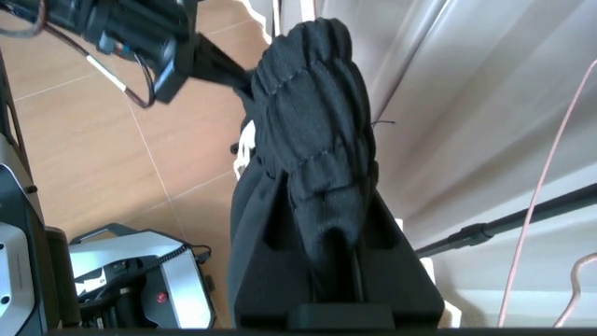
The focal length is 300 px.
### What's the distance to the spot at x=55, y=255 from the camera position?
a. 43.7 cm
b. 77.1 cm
a

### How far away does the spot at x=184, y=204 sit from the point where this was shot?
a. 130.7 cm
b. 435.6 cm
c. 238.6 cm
a

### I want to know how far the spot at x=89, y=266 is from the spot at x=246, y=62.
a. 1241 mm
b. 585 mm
a

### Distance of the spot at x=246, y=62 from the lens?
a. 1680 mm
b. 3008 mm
a

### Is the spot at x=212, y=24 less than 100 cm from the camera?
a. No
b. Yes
a

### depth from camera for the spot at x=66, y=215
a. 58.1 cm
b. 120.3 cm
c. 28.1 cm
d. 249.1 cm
b

